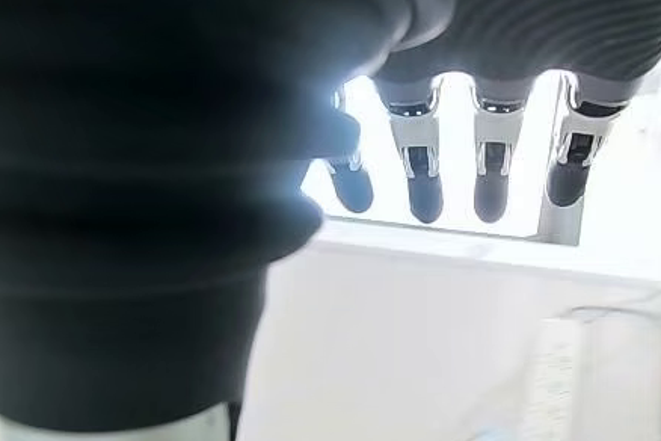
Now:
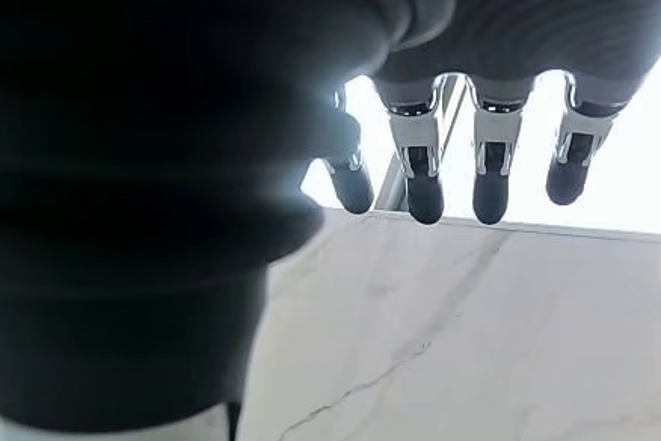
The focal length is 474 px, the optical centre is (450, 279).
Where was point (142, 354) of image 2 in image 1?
on the gripper
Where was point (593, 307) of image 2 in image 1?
[373, 340]
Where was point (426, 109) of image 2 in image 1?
on the gripper
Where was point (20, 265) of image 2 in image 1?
on the gripper
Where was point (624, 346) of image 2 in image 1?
[404, 383]
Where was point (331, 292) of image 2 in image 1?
hidden
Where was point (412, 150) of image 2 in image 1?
on the gripper
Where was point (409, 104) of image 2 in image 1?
on the gripper
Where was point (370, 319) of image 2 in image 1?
hidden
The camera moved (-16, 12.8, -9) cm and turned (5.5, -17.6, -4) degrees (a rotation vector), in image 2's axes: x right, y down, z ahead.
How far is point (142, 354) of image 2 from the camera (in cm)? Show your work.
In image 1: it moves with the camera, so can't triangulate
Estimated depth ≈ 5.1 cm
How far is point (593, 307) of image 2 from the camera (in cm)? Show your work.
In image 1: (373, 340)
Lens distortion: small
Without the rotation = (373, 340) rotated by (-5.5, 17.6, 4) degrees = (514, 386)
Parallax in x = 514 − 593 = -79 px
Pixels from centre = 514 − 450 = 64 px
Depth = (focal length × move right − pixels from centre × move ahead) / parallax = (474 × (-16) − 64 × (-9)) / (-79) = (-7584 − (-576)) / (-79) = -7008 / (-79) = 88.7 cm
